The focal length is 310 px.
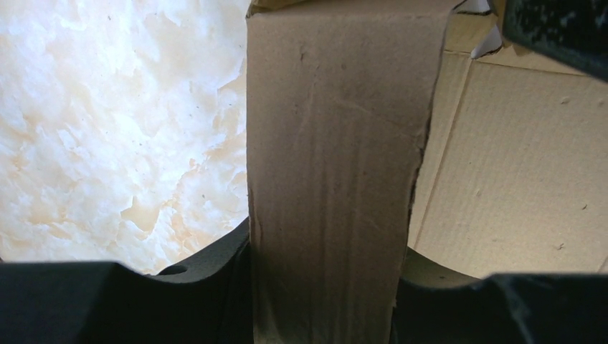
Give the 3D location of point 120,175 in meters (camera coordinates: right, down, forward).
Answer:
(-0.145, 0.003, 0.237)

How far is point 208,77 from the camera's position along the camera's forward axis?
18.2 cm

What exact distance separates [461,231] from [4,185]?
1.271ft

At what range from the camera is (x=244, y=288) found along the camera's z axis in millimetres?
83

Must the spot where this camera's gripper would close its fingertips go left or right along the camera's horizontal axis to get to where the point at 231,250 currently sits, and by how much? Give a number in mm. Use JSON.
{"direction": "left", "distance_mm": 23}

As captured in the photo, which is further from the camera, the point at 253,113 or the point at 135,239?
the point at 135,239

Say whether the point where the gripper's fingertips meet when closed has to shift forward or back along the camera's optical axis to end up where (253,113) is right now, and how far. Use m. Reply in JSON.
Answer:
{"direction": "back", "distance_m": 0.072}

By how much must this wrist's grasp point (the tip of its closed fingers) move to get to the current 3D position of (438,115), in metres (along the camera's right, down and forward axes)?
(0.065, -0.048, 0.007)

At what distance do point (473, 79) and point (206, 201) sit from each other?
0.183 m

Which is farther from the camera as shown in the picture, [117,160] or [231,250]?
[117,160]

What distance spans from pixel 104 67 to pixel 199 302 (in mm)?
209

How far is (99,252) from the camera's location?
28.9cm

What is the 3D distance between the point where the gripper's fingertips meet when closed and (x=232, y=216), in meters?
0.092

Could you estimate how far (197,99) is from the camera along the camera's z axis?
19.0 centimetres

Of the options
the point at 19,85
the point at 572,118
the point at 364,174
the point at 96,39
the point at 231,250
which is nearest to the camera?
the point at 364,174

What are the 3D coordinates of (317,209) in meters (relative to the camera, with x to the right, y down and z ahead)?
(0.002, 0.009, 0.073)

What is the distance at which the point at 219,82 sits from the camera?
18.2 cm

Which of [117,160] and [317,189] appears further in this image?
[117,160]

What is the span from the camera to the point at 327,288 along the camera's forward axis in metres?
0.079

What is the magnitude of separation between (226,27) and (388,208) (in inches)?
5.81

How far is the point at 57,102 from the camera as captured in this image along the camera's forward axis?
0.224 m

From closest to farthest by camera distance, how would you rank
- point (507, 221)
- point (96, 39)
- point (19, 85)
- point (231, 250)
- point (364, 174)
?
1. point (364, 174)
2. point (231, 250)
3. point (507, 221)
4. point (96, 39)
5. point (19, 85)

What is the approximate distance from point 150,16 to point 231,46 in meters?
0.053

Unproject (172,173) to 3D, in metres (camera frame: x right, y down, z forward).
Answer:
(-0.098, 0.001, 0.222)

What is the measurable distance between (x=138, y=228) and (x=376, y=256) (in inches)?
9.80

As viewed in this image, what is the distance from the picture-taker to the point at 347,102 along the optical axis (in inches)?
2.40

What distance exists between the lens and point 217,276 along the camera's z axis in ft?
0.235
